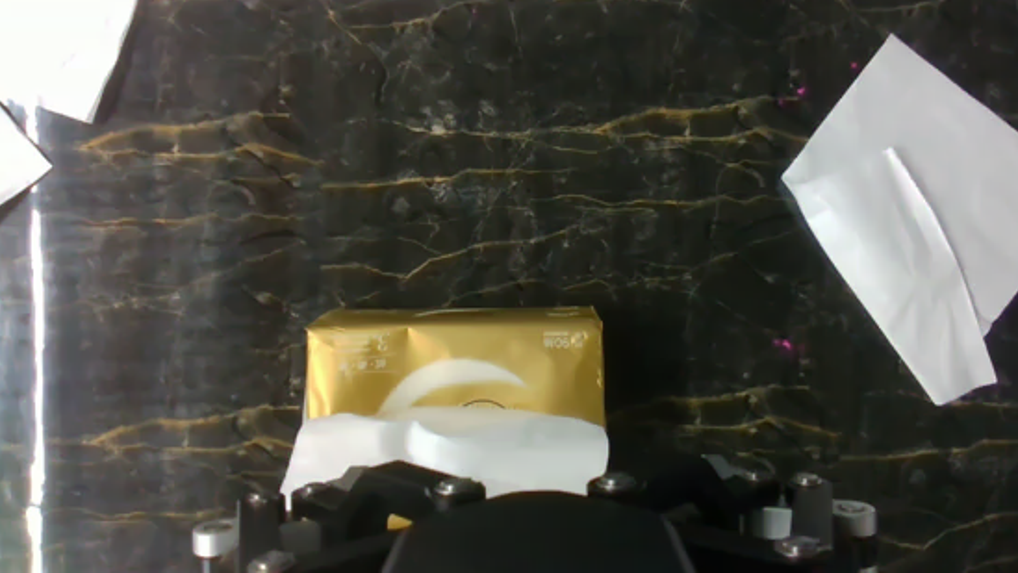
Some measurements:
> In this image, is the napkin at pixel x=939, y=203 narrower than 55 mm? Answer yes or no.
no
